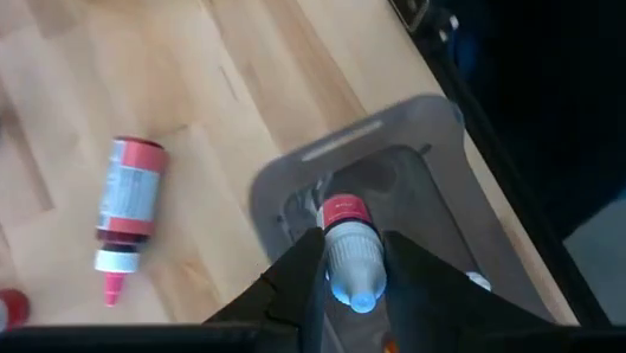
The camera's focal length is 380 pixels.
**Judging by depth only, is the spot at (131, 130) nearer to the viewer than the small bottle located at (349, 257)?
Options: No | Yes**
No

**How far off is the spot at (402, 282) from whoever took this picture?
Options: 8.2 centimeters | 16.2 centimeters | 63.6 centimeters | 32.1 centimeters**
8.2 centimeters

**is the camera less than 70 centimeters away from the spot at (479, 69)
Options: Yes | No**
Yes

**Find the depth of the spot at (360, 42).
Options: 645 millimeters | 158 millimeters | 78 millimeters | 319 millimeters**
319 millimeters

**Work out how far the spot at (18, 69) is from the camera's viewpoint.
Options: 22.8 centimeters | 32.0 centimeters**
32.0 centimeters

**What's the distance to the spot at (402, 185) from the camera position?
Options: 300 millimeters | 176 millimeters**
300 millimeters

